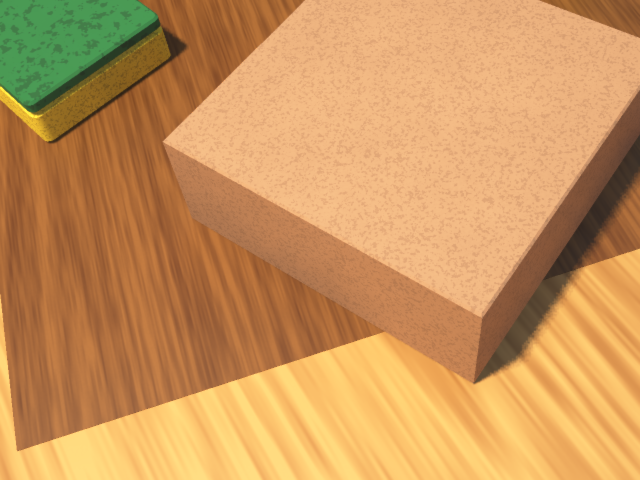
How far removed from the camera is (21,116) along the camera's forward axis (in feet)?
1.14

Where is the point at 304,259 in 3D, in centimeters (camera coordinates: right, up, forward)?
(-0.5, -0.6, 27.8)

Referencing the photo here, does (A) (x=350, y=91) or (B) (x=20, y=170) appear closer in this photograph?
(A) (x=350, y=91)

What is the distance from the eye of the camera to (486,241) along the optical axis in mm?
244

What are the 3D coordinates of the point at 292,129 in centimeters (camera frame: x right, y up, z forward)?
(-0.9, 3.6, 27.5)

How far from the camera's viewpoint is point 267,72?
0.29 meters

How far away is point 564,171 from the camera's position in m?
0.26

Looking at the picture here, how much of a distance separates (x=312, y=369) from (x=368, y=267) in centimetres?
4.6

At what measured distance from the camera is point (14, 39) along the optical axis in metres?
0.34

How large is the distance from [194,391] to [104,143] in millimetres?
119

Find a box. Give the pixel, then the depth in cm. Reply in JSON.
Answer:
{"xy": [415, 157], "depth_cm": 26.4}

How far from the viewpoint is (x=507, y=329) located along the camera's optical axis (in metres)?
0.27

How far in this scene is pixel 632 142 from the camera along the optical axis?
31.1 centimetres

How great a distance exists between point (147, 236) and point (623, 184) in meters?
0.17

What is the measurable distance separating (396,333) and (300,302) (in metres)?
0.04

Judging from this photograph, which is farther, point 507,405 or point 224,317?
point 224,317

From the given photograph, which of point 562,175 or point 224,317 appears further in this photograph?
point 224,317

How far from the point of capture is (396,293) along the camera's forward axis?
25.4 cm
